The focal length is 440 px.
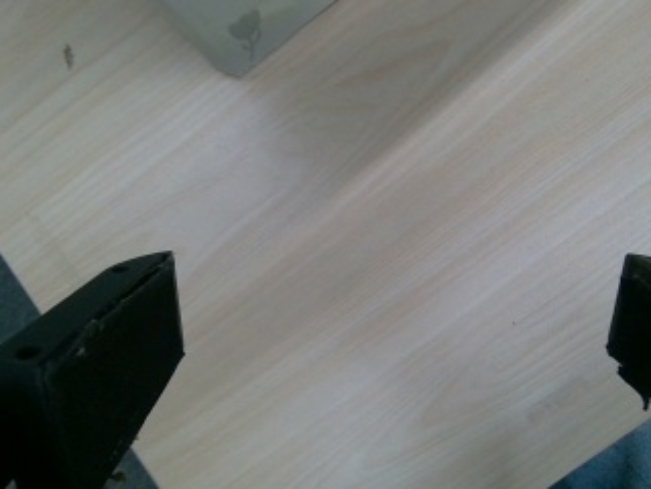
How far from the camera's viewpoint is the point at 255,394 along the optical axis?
269mm

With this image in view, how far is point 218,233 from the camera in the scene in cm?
27.4

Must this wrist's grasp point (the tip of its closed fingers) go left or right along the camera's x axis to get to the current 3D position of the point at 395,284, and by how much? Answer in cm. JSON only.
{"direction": "right", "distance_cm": 2.4}

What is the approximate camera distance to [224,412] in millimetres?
272

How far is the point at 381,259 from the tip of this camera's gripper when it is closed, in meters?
0.146

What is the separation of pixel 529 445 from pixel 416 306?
102mm

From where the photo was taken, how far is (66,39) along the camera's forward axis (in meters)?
0.292

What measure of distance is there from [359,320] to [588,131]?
0.171m

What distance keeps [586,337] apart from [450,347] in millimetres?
77

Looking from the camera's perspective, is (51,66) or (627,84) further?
(51,66)

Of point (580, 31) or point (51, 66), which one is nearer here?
point (580, 31)

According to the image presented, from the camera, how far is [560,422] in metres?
0.242

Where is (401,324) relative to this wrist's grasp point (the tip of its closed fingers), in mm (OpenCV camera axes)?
(28, 39, 143)

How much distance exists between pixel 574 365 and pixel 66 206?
0.324 metres

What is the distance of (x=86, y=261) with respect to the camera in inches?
11.32

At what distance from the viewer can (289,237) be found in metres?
0.267

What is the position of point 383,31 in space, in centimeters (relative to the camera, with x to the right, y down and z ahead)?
(3.5, -12.6, 25.9)

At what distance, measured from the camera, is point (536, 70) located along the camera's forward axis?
246mm

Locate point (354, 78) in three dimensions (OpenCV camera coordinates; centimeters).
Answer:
(1.8, -9.9, 26.2)

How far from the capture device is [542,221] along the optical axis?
0.245 meters

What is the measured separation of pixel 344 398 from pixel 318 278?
0.073 m

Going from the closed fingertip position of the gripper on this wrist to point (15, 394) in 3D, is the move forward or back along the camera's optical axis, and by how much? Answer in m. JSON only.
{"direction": "back", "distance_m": 0.053}

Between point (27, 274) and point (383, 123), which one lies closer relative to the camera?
point (383, 123)

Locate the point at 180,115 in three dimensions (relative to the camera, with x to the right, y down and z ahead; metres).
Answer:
(-0.089, -0.080, 0.279)

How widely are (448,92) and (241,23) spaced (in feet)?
0.393
